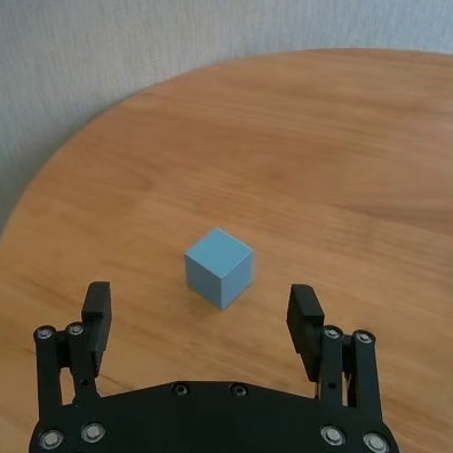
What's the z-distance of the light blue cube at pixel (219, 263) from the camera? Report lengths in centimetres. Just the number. 26.1
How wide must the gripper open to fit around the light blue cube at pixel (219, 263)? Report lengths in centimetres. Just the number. 4.2
